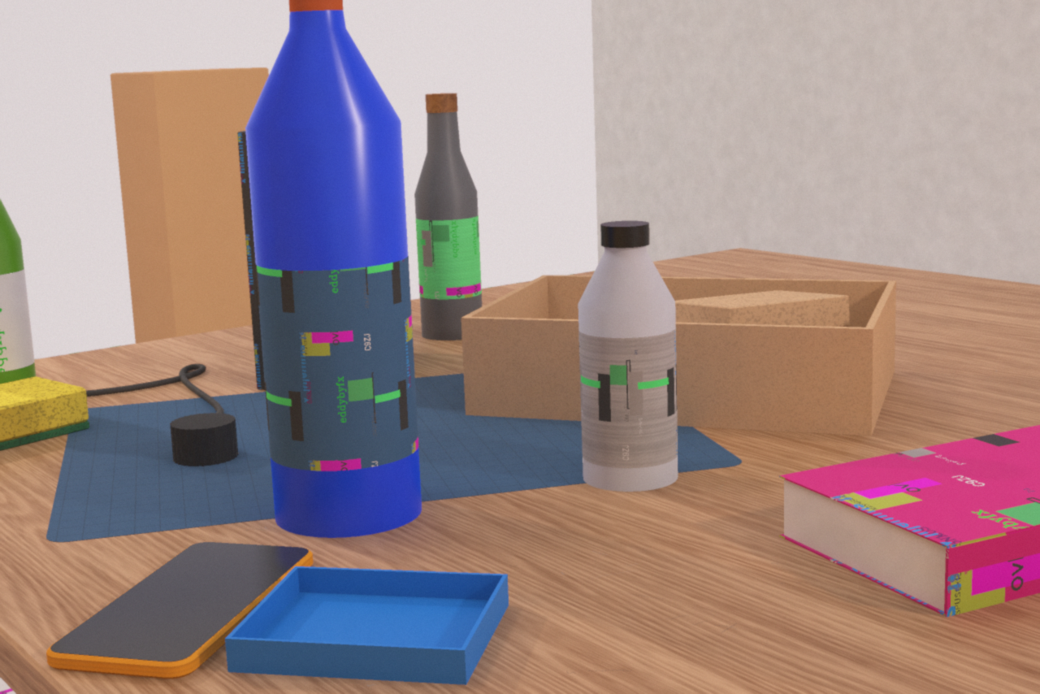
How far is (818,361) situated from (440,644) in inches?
16.77

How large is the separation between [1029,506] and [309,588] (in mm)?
367

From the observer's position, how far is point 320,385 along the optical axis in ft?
2.627

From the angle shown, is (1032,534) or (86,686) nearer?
(86,686)

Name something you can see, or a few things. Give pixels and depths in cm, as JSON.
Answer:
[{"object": "tray", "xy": [371, 620], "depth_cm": 69.1}]

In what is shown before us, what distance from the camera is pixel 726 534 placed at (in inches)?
31.55

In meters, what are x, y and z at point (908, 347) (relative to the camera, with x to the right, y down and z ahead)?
(0.342, 0.000, 1.257)

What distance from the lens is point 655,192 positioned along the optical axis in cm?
619.4

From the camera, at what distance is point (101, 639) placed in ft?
2.191

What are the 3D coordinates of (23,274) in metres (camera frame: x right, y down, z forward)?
(-0.389, -0.057, 1.119)

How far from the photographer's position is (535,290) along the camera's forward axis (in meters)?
1.214

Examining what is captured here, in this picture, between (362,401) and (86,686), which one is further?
(362,401)

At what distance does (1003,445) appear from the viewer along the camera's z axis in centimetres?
82.8

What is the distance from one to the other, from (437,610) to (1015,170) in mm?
4269

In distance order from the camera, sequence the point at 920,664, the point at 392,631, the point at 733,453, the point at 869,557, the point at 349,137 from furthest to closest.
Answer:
the point at 733,453
the point at 349,137
the point at 869,557
the point at 392,631
the point at 920,664

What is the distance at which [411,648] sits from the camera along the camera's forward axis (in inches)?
24.64

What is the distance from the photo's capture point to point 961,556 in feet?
2.212

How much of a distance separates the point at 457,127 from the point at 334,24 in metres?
0.555
